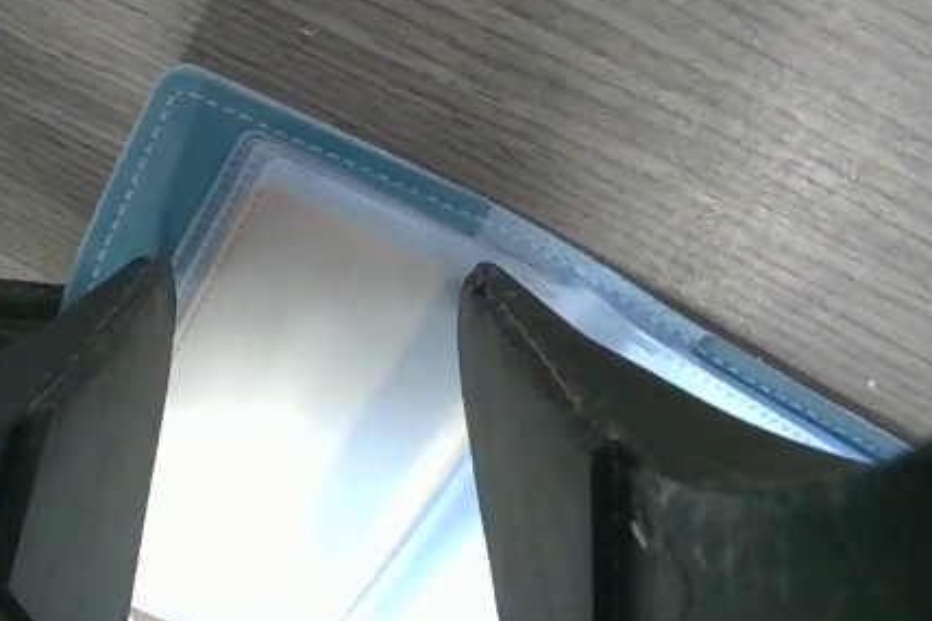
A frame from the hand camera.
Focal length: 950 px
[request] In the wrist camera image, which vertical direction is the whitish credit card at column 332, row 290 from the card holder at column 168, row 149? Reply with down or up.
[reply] Down
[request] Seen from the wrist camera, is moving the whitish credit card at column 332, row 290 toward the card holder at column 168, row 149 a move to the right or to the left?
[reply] Left
